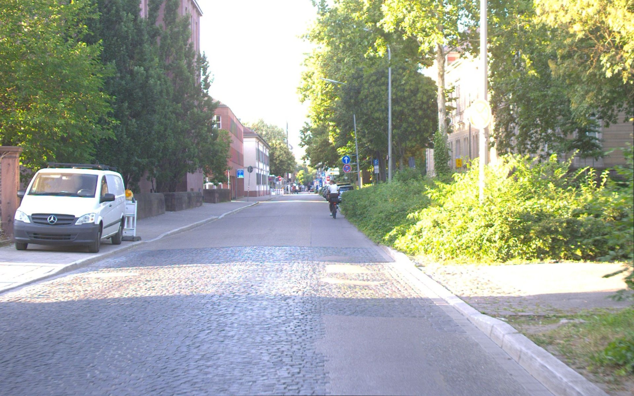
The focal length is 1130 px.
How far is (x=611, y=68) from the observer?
97.9 feet

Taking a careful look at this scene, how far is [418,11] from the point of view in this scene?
37.1m

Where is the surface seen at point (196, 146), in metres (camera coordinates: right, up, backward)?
(-7.35, 2.96, -70.24)

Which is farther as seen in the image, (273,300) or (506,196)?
(506,196)

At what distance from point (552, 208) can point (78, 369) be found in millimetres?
14526

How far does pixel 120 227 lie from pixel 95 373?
18.6m

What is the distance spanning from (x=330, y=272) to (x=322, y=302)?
16.6 feet

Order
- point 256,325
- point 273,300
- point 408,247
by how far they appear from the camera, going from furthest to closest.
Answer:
1. point 408,247
2. point 273,300
3. point 256,325

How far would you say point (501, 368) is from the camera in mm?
9043

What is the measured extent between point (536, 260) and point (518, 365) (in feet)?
35.3

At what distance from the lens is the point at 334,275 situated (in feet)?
59.5

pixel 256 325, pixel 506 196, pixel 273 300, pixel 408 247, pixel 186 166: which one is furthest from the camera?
pixel 186 166

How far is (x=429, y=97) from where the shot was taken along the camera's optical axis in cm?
6032

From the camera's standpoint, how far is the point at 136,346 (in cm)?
1016

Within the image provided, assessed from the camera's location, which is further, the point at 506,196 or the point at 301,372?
the point at 506,196

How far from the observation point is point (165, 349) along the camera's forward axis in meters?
9.87

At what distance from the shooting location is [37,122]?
28165 mm

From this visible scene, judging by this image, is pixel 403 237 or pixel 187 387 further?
pixel 403 237

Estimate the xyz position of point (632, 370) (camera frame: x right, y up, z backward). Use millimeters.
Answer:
(2313, -1278, -8246)

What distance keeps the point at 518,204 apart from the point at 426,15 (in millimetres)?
17767

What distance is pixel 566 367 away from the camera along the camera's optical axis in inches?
327

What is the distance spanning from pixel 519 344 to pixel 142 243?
20.3 metres

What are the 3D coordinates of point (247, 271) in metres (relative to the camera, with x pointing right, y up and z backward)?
(-1.12, -1.26, -18.68)
